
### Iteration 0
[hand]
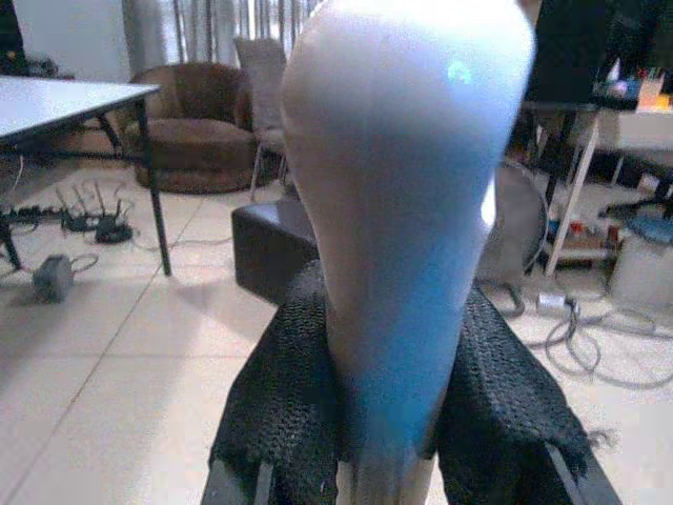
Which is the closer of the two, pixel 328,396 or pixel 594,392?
Pixel 328,396.
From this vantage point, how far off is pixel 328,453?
0.058 meters.
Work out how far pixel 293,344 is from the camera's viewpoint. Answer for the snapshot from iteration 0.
0.064 meters.
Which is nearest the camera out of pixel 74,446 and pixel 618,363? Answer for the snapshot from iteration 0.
Pixel 74,446.

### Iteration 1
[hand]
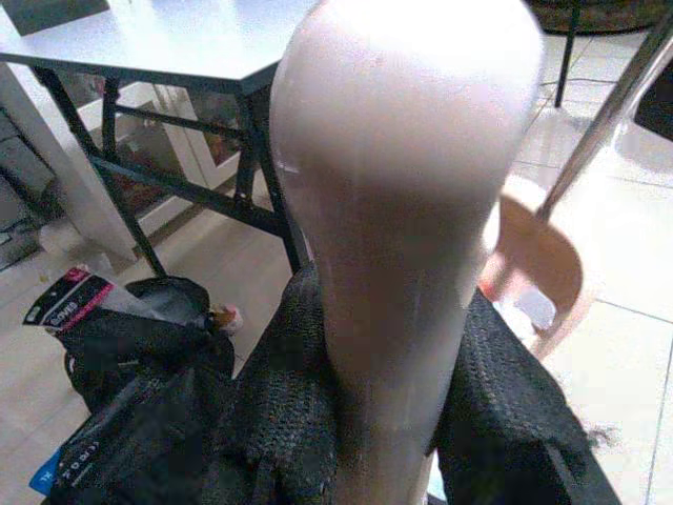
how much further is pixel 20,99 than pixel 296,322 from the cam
0.999 meters.
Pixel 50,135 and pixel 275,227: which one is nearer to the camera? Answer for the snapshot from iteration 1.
Pixel 275,227.
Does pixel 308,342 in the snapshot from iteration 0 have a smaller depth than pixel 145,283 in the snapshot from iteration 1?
Yes.
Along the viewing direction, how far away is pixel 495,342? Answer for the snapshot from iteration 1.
0.065 meters.
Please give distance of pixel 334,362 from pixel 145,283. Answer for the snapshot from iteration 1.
1.058 meters.
